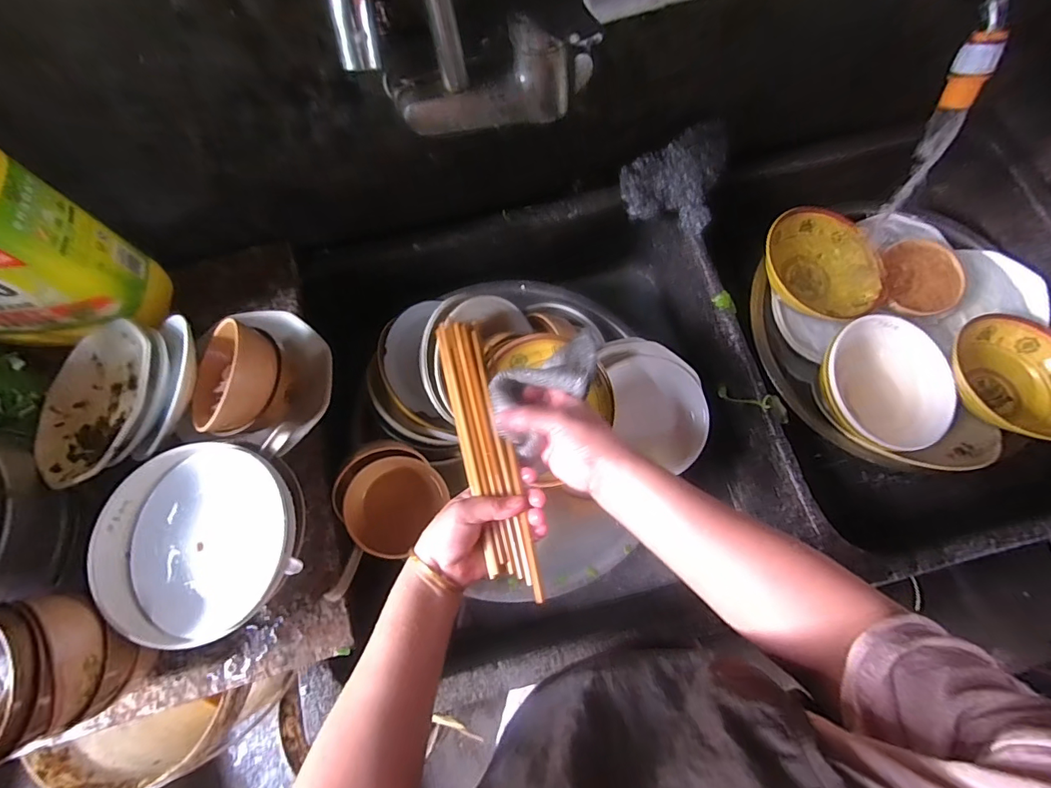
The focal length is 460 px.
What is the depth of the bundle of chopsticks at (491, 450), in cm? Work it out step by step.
Edge pixels: (473, 326), (536, 603)
Real size ≈ 25.6 cm
Size in the image = √((536 - 473)² + (603 - 326)²) = 284 px
Distance from the camera = focal length · real size / size in the image = 460 · 25.6 / 284 = 41.5 cm
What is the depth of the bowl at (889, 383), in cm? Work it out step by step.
Edge pixels: (890, 315), (890, 452)
Real size ≈ 18.0 cm
Size in the image = 452 - 315 = 137 px
Distance from the camera = focal length · real size / size in the image = 460 · 18.0 / 137 = 60.4 cm
